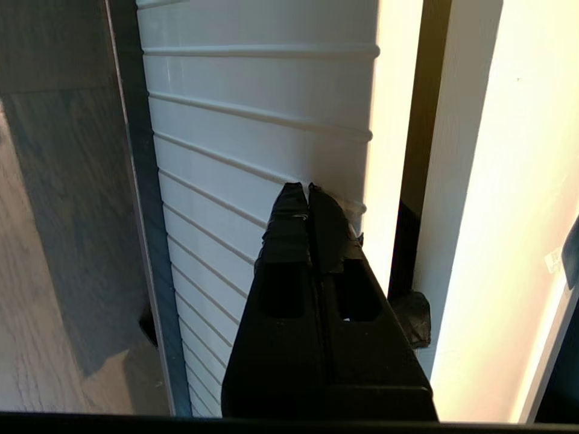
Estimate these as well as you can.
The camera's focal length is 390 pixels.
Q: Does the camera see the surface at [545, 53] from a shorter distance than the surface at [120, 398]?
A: Yes
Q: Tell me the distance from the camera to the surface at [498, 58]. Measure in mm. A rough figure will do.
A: About 142 millimeters from the camera.
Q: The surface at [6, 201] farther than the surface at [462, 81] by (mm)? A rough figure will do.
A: Close to 257 millimeters.
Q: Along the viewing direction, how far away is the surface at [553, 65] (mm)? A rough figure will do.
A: I'd estimate 176 millimeters.
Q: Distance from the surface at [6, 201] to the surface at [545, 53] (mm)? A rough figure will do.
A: Just about 481 millimeters.
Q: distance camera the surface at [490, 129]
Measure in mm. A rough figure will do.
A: I'd estimate 154 millimeters.
